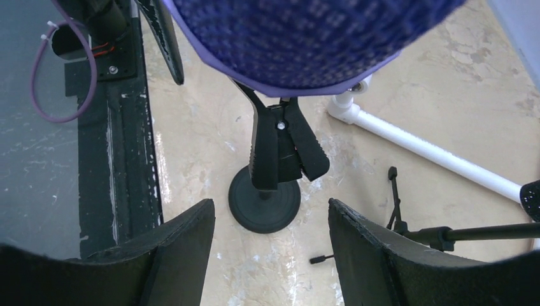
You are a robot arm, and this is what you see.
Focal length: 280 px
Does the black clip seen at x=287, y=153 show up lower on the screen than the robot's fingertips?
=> No.
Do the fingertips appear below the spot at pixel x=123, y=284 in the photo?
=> No.
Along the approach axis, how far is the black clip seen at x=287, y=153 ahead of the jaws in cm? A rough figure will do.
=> Approximately 1 cm.
